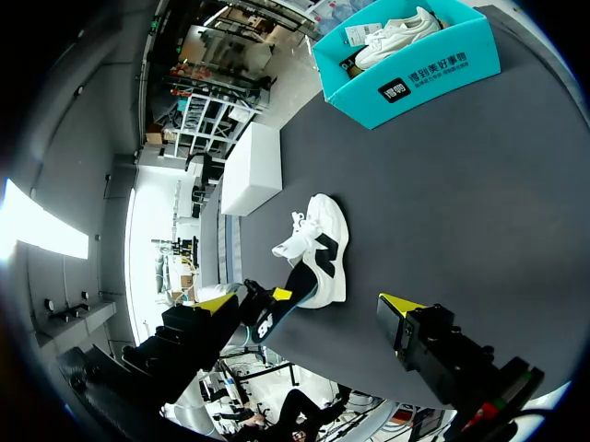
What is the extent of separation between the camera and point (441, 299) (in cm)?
28.2

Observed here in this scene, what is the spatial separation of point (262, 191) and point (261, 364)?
8.187 ft

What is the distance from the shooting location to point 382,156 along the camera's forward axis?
15.96 inches

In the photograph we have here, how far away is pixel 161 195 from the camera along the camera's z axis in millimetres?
3682

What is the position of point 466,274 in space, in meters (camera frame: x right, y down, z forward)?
(0.279, 0.085, 0.249)

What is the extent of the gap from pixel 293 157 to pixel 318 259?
0.428 metres

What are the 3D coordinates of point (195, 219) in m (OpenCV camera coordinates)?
(-2.337, -0.146, 3.530)

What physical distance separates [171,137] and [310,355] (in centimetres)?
494.6

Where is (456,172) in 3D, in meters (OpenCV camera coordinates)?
(0.275, -0.100, 0.273)

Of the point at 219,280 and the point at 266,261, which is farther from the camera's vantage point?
the point at 219,280

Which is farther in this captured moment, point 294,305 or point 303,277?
point 303,277

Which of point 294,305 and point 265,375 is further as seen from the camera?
point 265,375

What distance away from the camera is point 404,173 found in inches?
14.27

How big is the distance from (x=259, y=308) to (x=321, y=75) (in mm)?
588

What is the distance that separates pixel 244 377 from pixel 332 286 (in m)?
1.865

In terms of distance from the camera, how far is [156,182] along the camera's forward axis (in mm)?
3631

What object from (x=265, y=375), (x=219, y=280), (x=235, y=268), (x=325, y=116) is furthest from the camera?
(x=265, y=375)

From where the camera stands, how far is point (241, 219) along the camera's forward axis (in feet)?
3.517

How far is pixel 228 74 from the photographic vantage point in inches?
102.15

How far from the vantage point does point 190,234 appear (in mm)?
3683

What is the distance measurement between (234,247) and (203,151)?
4.404 meters

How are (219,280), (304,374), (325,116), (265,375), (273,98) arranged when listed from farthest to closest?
(273,98), (265,375), (304,374), (219,280), (325,116)

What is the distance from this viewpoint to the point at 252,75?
3.412 metres
